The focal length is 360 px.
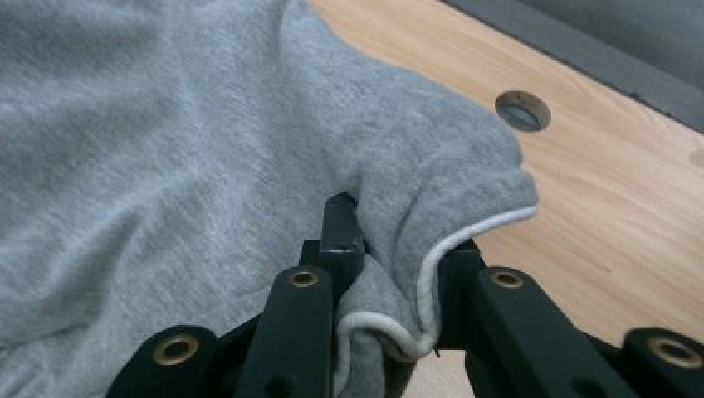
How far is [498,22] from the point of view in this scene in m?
1.345

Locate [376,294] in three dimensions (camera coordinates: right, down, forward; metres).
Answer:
(0.005, 0.021, 0.078)

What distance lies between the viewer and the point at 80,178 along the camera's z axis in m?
0.143

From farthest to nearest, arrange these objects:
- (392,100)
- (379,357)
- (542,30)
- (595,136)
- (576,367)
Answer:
(542,30)
(595,136)
(392,100)
(379,357)
(576,367)

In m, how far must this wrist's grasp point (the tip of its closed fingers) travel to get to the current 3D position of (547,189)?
0.222

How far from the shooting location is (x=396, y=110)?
9.5cm

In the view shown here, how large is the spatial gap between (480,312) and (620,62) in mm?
1603

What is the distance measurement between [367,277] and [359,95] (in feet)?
0.176

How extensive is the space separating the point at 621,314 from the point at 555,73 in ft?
0.743

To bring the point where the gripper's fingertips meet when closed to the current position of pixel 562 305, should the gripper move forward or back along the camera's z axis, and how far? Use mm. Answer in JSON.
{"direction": "forward", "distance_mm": 124}

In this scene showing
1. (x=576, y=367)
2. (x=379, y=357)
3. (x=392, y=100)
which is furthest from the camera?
(x=392, y=100)

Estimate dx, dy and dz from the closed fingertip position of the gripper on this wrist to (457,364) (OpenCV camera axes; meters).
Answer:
(0.055, 0.093, 0.103)

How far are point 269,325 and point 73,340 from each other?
0.127 metres

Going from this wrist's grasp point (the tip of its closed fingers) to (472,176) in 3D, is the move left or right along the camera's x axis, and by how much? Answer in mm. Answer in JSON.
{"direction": "right", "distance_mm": 18}

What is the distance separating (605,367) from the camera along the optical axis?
0.048 metres

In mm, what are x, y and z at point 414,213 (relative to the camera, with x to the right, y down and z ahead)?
(15, 3, 83)

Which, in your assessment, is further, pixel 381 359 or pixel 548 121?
pixel 548 121

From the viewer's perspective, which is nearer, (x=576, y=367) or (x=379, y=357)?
(x=576, y=367)

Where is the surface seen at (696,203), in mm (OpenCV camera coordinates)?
(273, 4, 283)

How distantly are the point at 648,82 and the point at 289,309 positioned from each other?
1.611 m

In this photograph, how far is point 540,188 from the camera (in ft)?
0.922

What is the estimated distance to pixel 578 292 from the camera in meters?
0.242

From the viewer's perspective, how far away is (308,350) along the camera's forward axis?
51 millimetres

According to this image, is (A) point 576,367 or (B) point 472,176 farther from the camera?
(B) point 472,176

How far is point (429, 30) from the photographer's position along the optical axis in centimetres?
36.5

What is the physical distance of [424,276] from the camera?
7.8 centimetres

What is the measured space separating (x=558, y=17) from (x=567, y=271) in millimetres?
1500
